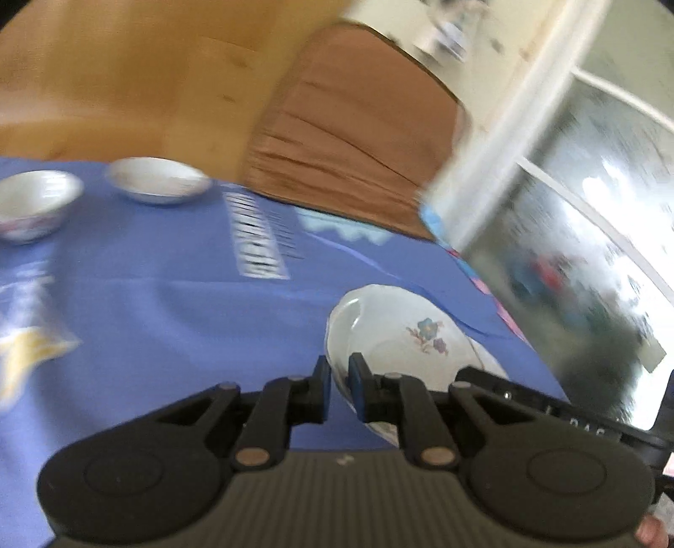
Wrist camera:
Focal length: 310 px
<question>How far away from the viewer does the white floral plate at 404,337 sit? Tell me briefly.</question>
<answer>Depth: 18.6 cm.</answer>
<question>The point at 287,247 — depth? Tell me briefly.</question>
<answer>It's 31.1 cm away.</answer>
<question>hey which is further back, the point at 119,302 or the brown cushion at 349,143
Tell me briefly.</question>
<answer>That's the brown cushion at 349,143.</answer>
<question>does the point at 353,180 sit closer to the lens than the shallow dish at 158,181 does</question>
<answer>No</answer>
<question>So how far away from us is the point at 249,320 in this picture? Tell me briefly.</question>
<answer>The point at 249,320 sits about 21.3 cm away.</answer>
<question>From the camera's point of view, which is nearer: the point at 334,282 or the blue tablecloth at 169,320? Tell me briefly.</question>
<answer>The blue tablecloth at 169,320 sits closer.</answer>
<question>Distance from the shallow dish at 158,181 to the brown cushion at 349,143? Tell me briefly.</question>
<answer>roughly 30.1 cm</answer>
